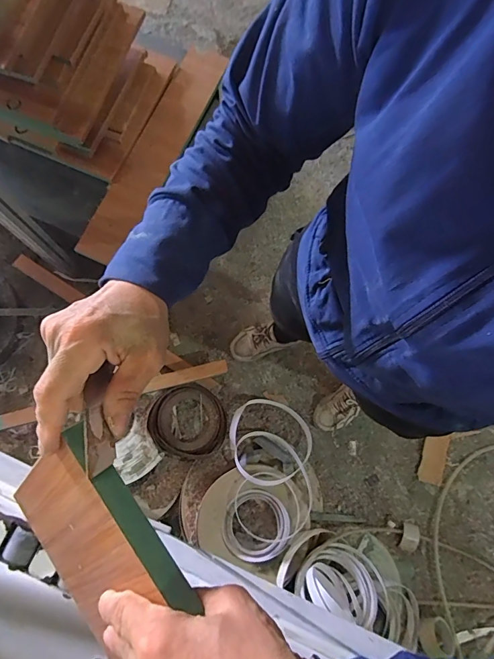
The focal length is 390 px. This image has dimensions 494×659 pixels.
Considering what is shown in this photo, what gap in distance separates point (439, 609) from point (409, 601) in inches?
3.11

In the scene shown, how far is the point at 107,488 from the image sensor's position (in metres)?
0.233

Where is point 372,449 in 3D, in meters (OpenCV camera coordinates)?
(0.371, 0.355, 1.159)

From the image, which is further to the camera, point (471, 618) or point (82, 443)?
point (471, 618)

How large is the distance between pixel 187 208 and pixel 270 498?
0.936m

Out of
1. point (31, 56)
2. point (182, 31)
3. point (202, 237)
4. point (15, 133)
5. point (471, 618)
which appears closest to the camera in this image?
point (202, 237)

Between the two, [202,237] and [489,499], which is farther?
[489,499]

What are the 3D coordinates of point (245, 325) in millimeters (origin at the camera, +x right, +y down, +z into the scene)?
(-5, -11, 1209)

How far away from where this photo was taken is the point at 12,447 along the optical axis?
103.9 centimetres

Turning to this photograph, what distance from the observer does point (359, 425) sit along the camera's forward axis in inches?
45.78

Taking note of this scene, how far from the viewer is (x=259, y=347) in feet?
3.704

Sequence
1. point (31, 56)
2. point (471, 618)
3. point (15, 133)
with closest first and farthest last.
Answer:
point (31, 56)
point (15, 133)
point (471, 618)

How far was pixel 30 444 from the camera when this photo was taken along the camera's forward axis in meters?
1.041

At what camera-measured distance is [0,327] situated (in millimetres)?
1142

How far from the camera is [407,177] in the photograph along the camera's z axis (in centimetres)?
20.0

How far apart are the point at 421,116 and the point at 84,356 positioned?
0.220m

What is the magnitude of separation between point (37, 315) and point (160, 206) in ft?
3.240

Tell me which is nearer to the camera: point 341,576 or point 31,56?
point 31,56

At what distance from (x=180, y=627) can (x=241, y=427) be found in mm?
925

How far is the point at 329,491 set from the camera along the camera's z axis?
1.109 meters

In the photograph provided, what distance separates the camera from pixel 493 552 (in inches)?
42.82

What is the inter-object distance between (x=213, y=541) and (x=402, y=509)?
544 millimetres

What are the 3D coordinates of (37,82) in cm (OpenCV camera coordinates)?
(-44.8, -53.0, 83.6)
